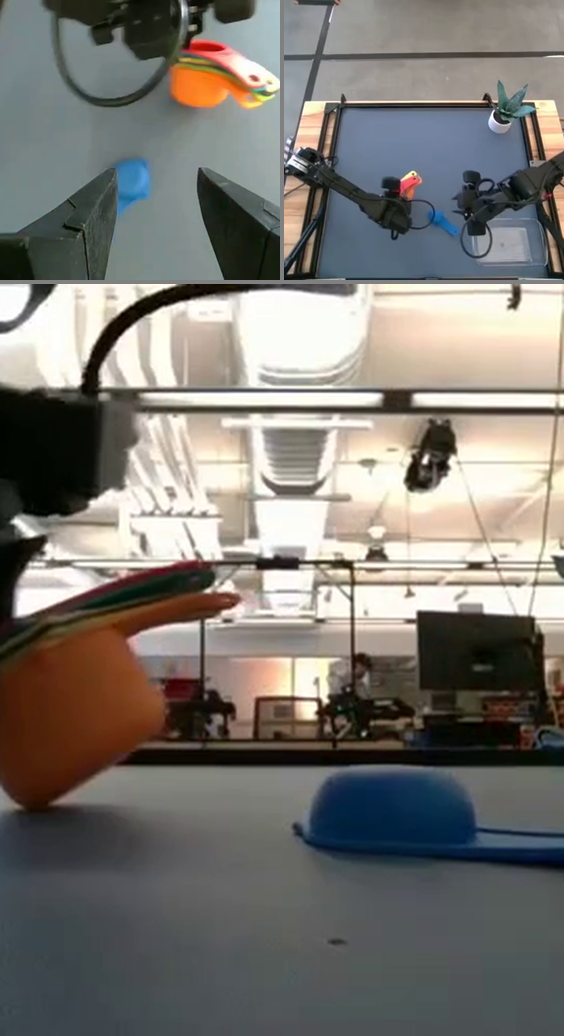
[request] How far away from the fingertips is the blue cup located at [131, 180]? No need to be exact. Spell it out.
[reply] twenty-one centimetres
